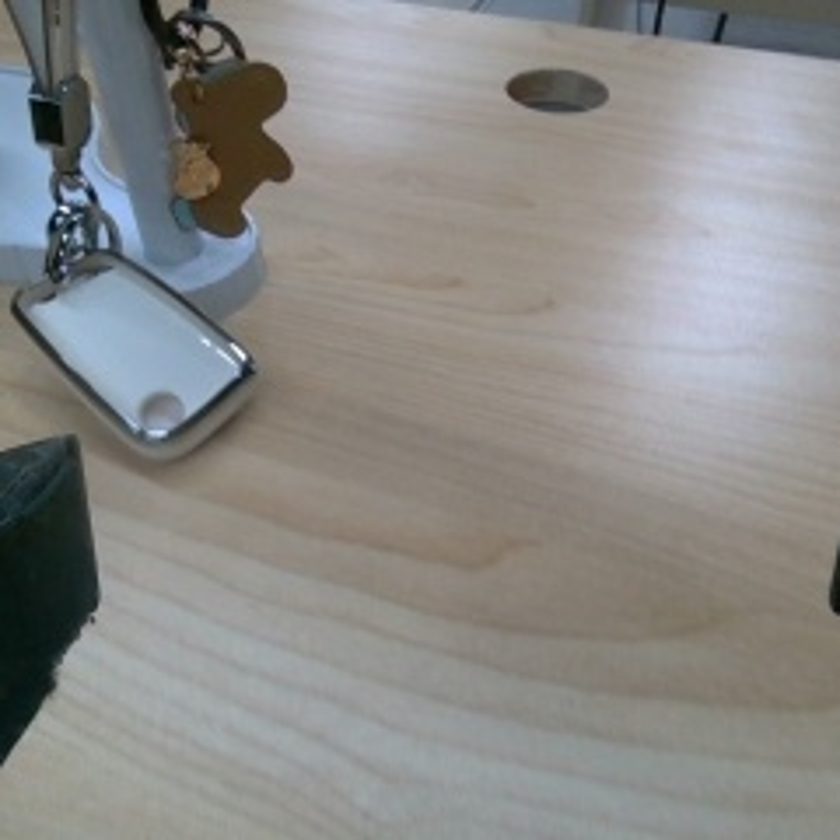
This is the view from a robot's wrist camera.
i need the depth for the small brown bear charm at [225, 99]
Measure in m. Maybe 0.221 m.
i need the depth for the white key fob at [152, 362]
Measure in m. Maybe 0.210 m.
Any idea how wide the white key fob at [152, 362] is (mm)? Around 38 mm across.
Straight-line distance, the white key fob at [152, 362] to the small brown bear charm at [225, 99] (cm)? It comes to 8.0 cm.
